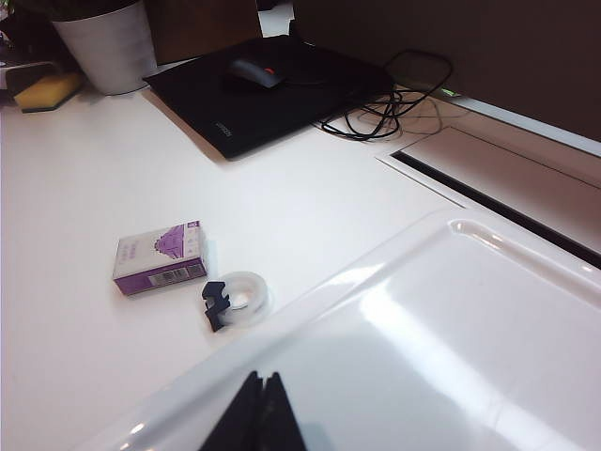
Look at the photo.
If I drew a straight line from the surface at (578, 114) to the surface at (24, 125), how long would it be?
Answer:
about 82.5 cm
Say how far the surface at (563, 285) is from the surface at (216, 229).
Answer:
about 30.3 cm
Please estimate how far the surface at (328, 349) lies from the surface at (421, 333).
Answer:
about 6.6 cm
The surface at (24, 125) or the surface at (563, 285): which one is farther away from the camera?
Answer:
the surface at (24, 125)
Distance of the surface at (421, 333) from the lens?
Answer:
about 29.7 cm
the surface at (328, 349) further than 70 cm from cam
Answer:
no
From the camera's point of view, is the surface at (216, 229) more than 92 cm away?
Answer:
no
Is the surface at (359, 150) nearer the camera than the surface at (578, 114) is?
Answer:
no
